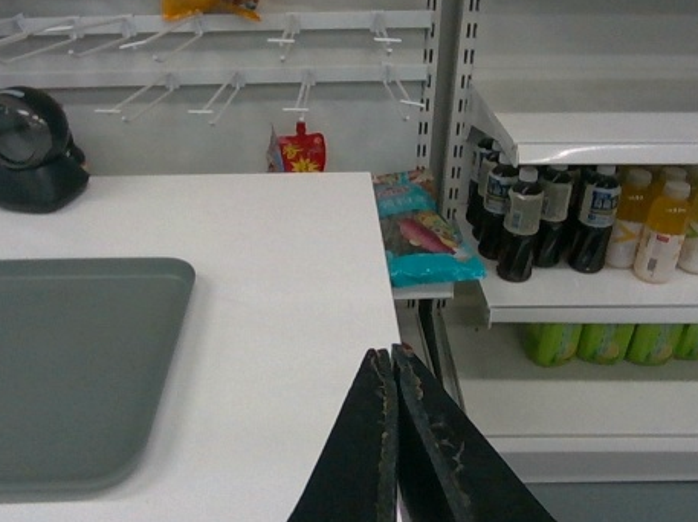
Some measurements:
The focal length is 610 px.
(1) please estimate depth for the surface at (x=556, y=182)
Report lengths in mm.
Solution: 1042 millimeters, roughly.
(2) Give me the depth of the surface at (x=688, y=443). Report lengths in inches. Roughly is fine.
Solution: Maybe 45 inches.
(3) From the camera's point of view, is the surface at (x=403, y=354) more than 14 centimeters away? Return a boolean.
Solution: false
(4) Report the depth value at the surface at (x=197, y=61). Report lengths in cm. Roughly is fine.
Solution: Around 110 centimeters.
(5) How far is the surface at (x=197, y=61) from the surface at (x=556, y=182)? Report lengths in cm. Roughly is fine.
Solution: The distance is about 67 centimeters.
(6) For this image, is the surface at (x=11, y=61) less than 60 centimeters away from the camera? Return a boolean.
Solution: false
